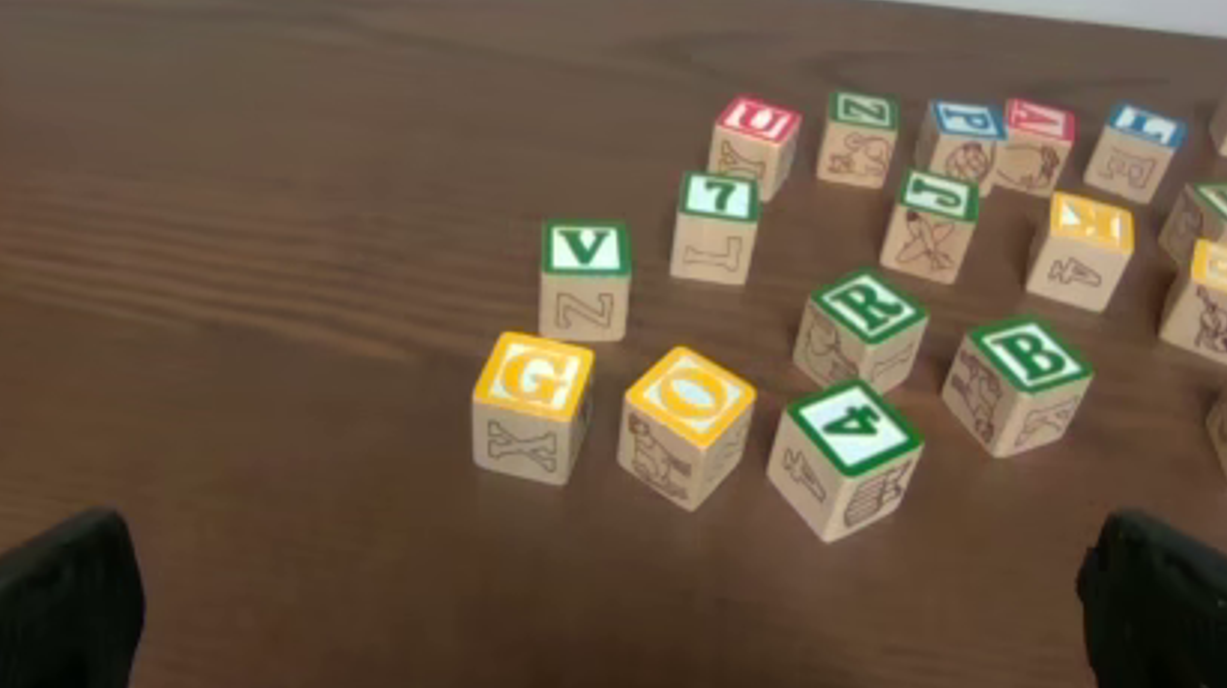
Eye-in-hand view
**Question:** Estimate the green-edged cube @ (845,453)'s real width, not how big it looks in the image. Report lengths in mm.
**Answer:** 43

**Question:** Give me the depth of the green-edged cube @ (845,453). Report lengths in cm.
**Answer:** 27.2

